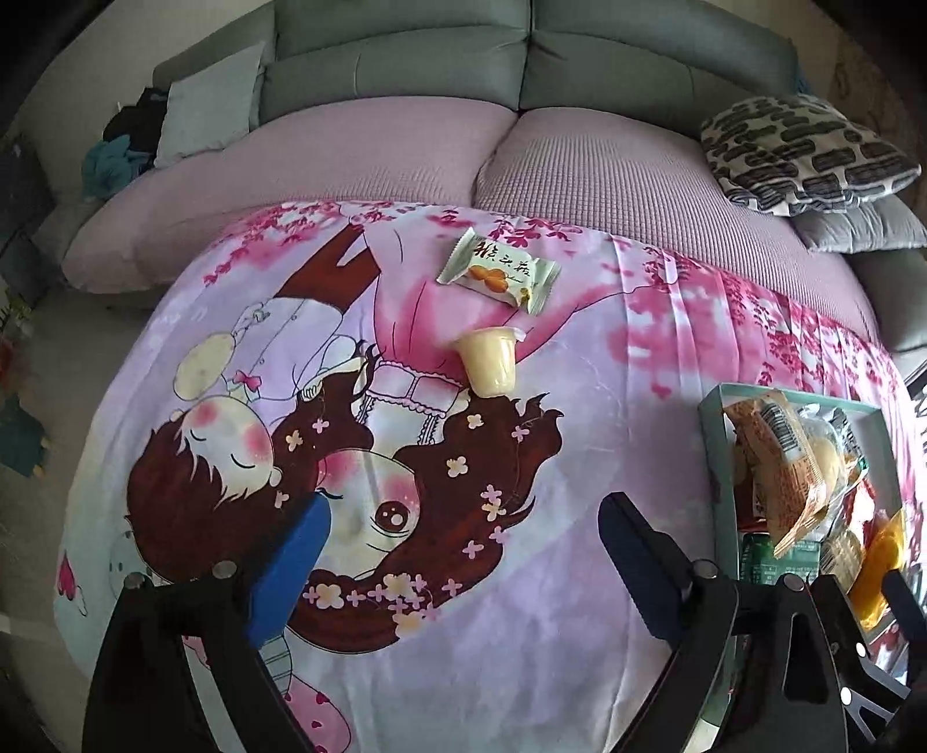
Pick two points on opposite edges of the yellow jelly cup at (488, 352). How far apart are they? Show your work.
Physical span ≈ 4.1 cm
Opposite edges: (486, 328), (493, 397)
Span in the image = √((493 - 486)² + (397 - 328)²) = 69 px
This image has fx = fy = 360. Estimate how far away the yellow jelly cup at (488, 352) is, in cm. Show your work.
Depth = focal length · physical span / span in the image = 360 · 4.1 / 69 = 21.4 cm
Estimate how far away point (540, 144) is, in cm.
42.5
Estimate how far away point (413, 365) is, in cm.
23.2
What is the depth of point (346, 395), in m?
0.222
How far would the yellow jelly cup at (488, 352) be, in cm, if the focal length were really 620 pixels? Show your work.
Depth = focal length · physical span / span in the image = 620 · 4.1 / 69 = 36.8 cm
